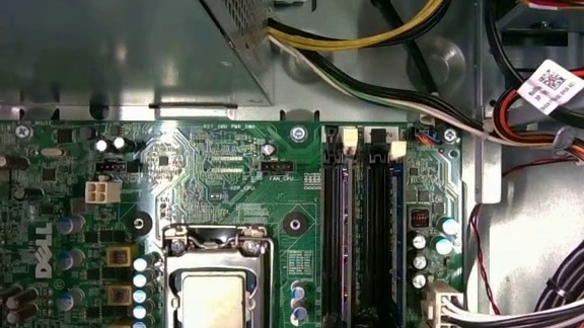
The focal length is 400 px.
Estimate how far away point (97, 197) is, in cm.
18.2
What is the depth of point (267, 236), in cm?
19.2
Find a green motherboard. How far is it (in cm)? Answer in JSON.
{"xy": [165, 245], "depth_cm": 19.0}
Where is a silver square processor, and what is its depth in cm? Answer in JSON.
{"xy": [213, 301], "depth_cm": 18.7}
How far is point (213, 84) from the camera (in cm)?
15.6
